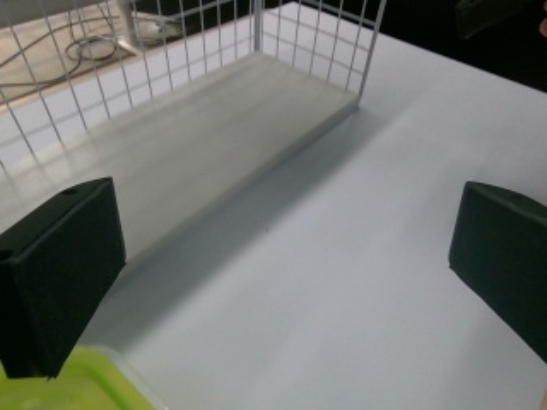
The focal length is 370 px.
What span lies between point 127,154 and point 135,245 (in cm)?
10.2

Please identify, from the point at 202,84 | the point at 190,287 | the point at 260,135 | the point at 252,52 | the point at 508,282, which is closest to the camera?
the point at 508,282

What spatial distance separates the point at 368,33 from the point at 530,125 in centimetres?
27.8

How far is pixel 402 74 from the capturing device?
0.483 meters

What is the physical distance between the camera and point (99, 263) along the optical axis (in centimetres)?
8.3

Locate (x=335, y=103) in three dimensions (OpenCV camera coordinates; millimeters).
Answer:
(65, -107, 392)

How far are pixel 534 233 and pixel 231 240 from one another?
0.222m

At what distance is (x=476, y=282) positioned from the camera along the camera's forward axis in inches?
3.48

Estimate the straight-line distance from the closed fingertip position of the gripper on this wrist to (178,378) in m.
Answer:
0.149

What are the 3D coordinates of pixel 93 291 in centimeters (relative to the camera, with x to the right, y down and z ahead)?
(-4.0, 1.9, 8.0)

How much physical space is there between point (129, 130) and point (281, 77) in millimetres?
183

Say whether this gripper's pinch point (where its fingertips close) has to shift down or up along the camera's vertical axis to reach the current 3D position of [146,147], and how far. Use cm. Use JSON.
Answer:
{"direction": "up", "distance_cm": 5.3}

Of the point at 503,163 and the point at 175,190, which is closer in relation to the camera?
the point at 175,190

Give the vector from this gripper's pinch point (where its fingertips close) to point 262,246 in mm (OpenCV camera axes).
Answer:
(-15, 29, 165)

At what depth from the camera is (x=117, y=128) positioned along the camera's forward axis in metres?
0.339

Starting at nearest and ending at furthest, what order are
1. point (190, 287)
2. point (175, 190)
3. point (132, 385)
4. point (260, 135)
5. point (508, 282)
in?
point (508, 282) < point (132, 385) < point (190, 287) < point (175, 190) < point (260, 135)

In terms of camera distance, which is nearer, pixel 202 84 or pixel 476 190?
pixel 476 190

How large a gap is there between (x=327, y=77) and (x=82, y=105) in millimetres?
271

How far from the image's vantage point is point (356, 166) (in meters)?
0.348

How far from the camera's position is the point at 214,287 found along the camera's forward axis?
9.85 inches

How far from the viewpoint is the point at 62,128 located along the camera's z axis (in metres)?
0.355

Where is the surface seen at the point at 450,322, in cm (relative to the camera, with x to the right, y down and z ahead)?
(11.5, 7.6, 24.5)

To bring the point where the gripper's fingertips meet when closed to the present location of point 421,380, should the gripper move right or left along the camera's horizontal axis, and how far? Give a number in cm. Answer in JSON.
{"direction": "right", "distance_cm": 8.0}

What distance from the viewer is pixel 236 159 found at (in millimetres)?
319

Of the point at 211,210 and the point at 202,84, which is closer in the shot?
the point at 211,210

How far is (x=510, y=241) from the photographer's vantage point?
7.9 centimetres
